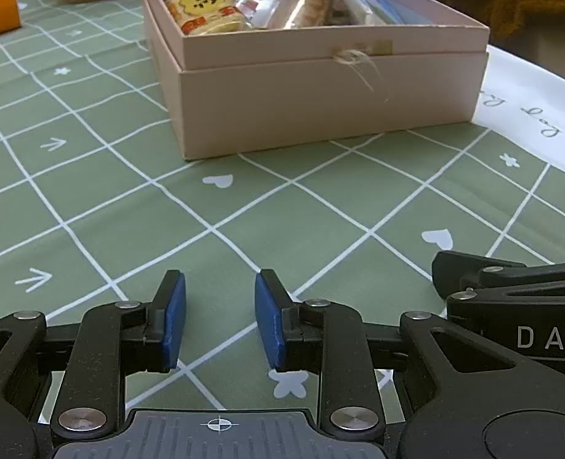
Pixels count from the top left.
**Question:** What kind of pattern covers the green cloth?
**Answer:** It has a grid of white lines with little hearts, flowers and arrows inside it.

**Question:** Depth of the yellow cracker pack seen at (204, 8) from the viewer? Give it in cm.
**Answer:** The yellow cracker pack seen at (204, 8) sits about 25.1 cm away.

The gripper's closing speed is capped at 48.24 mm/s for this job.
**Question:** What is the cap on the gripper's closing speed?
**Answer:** 48.24 mm/s

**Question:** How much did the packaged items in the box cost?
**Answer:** I can't tell their price from the photo.

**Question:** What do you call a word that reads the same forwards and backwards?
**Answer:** A palindrome

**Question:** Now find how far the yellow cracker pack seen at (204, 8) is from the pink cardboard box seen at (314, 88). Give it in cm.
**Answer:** Straight line: 8.8 cm.

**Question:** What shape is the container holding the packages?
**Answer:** It is a rectangular box with straight sides and an open top.

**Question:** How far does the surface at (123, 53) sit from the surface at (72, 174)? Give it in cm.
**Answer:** Looks like 17.7 cm.

